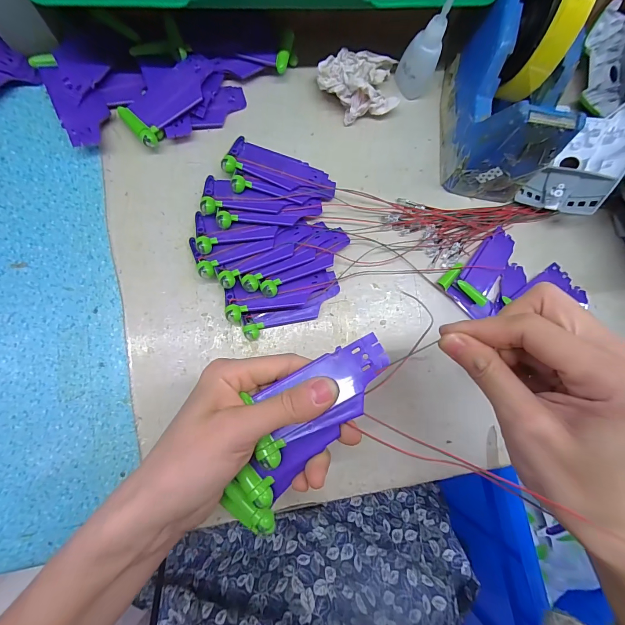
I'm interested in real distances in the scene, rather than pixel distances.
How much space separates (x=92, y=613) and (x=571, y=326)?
0.922 ft

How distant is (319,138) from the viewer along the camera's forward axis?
0.31m

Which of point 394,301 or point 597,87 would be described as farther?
point 597,87

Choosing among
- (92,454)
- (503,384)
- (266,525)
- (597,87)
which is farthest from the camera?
(597,87)

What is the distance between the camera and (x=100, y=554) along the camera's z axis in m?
0.15

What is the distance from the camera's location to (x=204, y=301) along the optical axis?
277mm

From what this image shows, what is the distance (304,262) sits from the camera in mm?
277

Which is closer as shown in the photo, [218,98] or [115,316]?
[115,316]

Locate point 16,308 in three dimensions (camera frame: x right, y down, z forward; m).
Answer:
(-0.236, -0.003, 0.256)

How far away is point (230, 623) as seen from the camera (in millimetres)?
261

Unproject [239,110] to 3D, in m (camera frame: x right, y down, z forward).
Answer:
(-0.069, -0.191, 0.303)

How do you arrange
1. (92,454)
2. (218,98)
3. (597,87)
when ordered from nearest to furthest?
1. (92,454)
2. (218,98)
3. (597,87)

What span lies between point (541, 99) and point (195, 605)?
537 mm

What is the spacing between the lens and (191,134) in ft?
0.95

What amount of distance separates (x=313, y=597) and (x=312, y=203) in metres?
0.34

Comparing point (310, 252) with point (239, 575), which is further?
point (239, 575)

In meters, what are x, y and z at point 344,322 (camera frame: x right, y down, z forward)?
(0.029, 0.009, 0.289)

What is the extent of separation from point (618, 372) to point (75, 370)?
337 mm

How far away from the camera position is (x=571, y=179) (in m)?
0.31

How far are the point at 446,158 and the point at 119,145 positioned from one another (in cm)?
30.3

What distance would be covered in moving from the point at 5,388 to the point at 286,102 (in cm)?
34.2

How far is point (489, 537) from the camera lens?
0.39 metres

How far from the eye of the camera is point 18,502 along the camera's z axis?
23.6 cm
